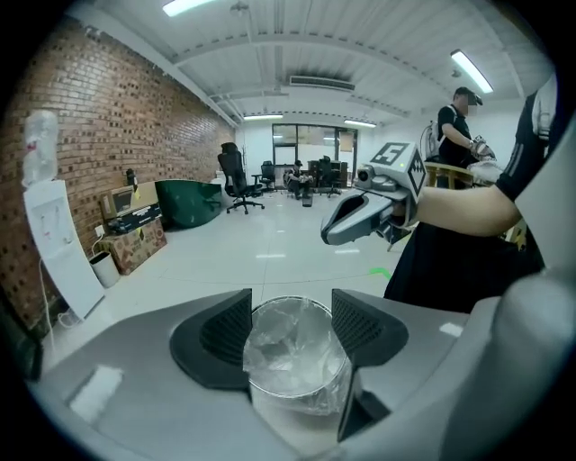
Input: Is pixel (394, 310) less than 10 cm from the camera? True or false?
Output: true
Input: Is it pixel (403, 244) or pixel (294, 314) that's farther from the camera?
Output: pixel (403, 244)
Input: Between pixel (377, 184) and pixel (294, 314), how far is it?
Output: ~36.6 cm
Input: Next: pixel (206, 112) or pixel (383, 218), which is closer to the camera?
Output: pixel (383, 218)
